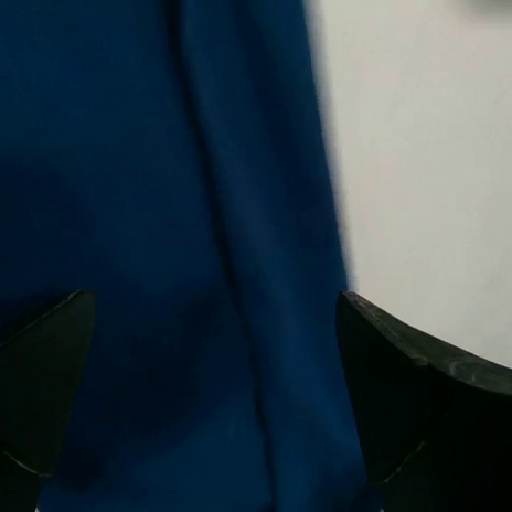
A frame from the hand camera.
fingertip distance (the blue cloth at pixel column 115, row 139) = 7 cm
